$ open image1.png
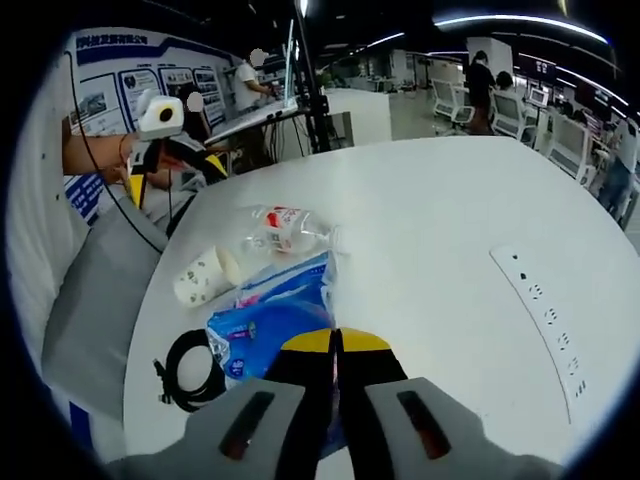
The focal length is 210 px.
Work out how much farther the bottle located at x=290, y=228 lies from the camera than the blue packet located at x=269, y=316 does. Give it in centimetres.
10.3 cm
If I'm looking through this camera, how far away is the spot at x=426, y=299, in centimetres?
20.5 cm
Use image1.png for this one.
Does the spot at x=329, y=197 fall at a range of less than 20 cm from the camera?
no
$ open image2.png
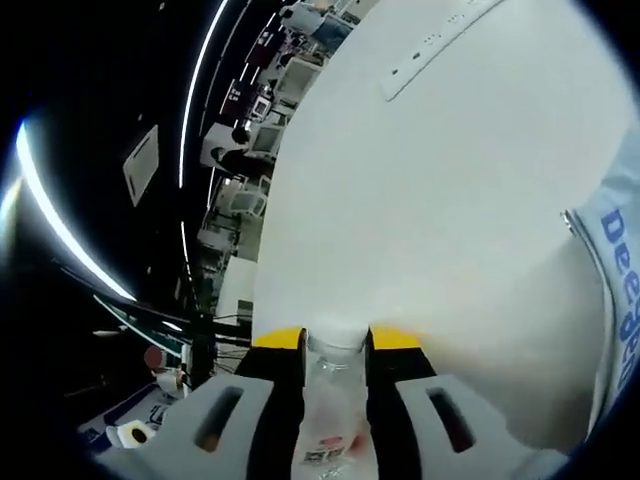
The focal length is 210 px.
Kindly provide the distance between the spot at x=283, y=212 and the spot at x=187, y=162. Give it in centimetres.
501.8 cm
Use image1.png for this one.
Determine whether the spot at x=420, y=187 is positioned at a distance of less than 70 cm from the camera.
yes
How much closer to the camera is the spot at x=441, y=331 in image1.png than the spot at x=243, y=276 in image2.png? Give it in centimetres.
156.2 cm
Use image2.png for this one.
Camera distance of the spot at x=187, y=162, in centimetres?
387.9 cm
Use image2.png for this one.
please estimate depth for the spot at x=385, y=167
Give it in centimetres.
15.9 cm
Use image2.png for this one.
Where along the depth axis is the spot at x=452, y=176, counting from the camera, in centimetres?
10.1 cm
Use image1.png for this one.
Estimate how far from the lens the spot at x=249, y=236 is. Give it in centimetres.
34.0 cm
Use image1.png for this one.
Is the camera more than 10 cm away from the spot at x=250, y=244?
yes
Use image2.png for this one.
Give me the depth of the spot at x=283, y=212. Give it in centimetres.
40.5 cm
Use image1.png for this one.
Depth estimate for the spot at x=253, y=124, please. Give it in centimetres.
45.6 cm
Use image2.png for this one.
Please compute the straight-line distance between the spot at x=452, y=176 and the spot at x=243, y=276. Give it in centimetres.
188.9 cm
